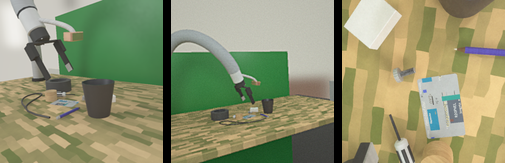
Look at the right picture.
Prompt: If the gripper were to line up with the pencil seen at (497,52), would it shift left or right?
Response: right

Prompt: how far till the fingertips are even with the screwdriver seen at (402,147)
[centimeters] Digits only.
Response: 5.4

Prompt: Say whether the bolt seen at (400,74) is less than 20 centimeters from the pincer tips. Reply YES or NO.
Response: YES

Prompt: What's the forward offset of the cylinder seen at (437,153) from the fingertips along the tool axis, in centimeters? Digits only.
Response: 4.0

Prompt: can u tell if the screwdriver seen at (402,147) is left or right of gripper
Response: left

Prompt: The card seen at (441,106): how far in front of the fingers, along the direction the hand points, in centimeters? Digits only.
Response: 8.8

